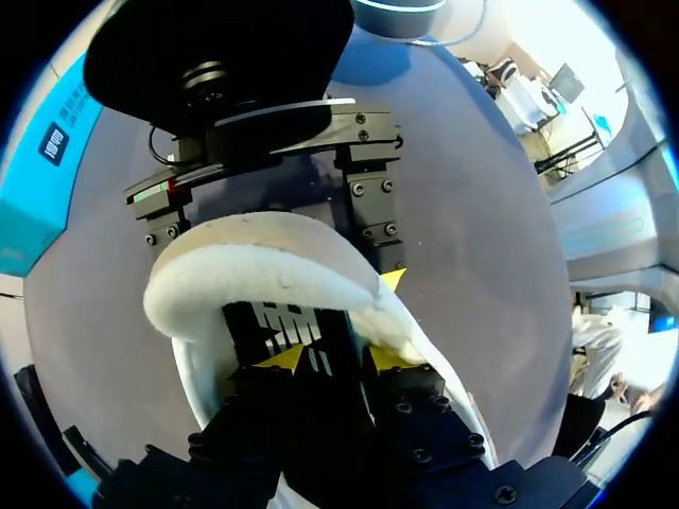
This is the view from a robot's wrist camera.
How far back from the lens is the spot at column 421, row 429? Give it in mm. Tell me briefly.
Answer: The distance from the camera to the spot at column 421, row 429 is 50 mm.
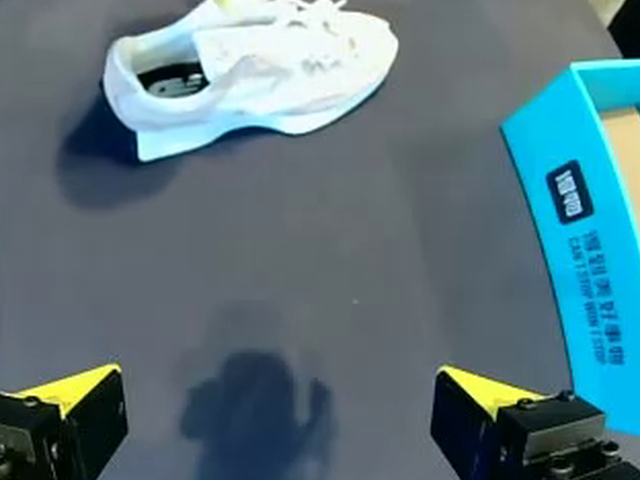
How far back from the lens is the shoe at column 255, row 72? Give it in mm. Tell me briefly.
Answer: The distance from the camera to the shoe at column 255, row 72 is 322 mm.
